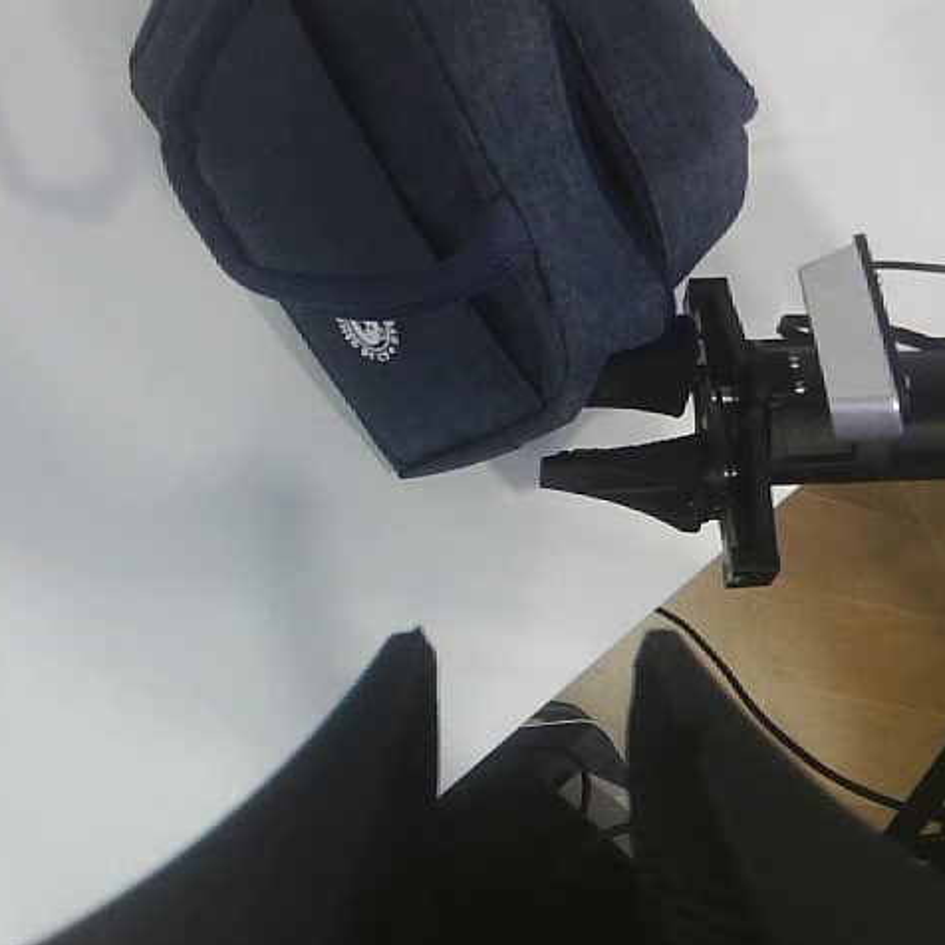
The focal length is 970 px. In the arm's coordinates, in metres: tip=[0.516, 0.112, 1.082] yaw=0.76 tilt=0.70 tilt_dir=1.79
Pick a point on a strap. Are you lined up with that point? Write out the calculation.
Strap: at (499, 249)
Spot straight below the gripper: (216, 668)
Gap right in the image ≈ 0.049 m
Gap up in the image ≈ 0.122 m
Image right, in the arm's axes = (cos(yaw), sin(yaw)) = (cos(0.76), sin(0.76)) = (0.725, 0.689)
Image up, in the arm's axes = (-sin(yaw), cos(yaw)) = (-0.689, 0.725)
Move = gap right × image right + gap up × image up = 0.049 × (0.725, 0.689) + 0.122 × (-0.689, 0.725) = (-0.049, 0.122) m
New position = tip + move = (0.516, 0.112) + (-0.049, 0.122) = (0.467, 0.234) m
Distance to move = √((-0.049)² + 0.122²) = 0.131 m
Lined up (within 0.02 m)? 0.131 ≥ 0.02, so no
